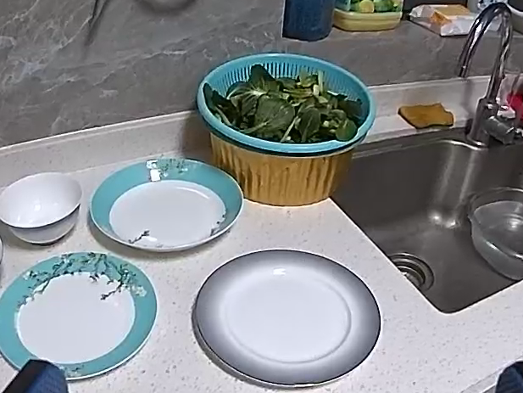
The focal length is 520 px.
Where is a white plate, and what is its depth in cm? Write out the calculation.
Position in the image: (285, 318)
Opposite edges: (195, 317), (379, 317)
Size in pixels = 379 - 195 = 184 px
Actual size ≈ 20.2 cm
Distance from the camera = focal length * actual size / size in pixels = 520 * 20.2 / 184 = 57.1 cm
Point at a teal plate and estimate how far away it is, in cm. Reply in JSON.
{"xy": [82, 311], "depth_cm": 54.6}
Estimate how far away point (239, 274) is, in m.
0.614
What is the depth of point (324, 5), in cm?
81.8
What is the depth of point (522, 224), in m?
1.090
